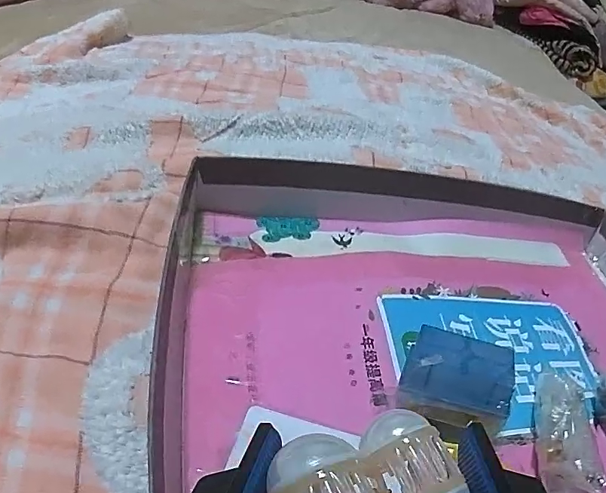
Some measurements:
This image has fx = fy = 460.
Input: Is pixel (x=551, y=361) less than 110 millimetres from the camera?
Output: nope
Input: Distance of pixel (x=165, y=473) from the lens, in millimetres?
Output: That's 125 millimetres.
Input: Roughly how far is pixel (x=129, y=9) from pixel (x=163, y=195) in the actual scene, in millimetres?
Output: ~769 millimetres
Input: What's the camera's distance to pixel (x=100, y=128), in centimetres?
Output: Around 34.9 centimetres.
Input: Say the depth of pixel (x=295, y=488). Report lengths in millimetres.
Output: About 93 millimetres from the camera.
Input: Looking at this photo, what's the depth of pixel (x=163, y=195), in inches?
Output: Estimated at 11.0 inches.
